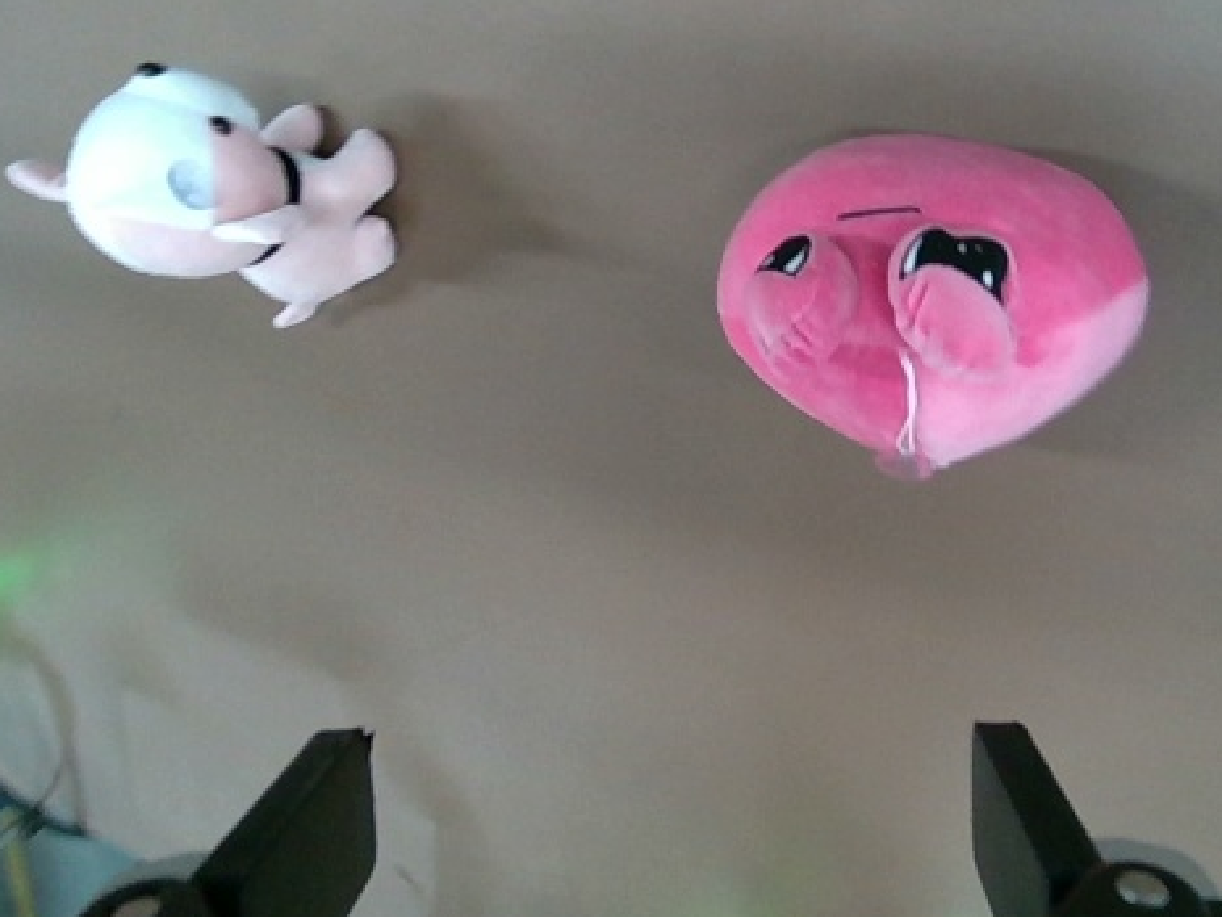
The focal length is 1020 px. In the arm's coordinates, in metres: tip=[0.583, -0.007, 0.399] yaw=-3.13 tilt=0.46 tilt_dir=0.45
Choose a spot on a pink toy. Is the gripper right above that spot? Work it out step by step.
Pink toy: at (928, 290)
Where the gripper would land: (957, 367)
Gap right in the picture ≈ -0.012 m
Gap up in the picture ≈ 0.025 m
Picture right, in the arm's axes = (cos(yaw), sin(yaw)) = (cos(-3.13), sin(-3.13)) = (-1.000, -0.012)
Picture up, in the arm's axes = (-sin(yaw), cos(yaw)) = (0.012, -1.000)
Move = gap right × picture right + gap up × picture up = -0.012 × (-1.000, -0.012) + 0.025 × (0.012, -1.000) = (0.012, -0.025) m
Target = tip + move = (0.583, -0.007) + (0.012, -0.025) = (0.595, -0.032) m
Distance to move = √(0.012² + (-0.025)²) = 0.028 m
Lined up (within 0.02 m)? 0.028 ≥ 0.02, so no
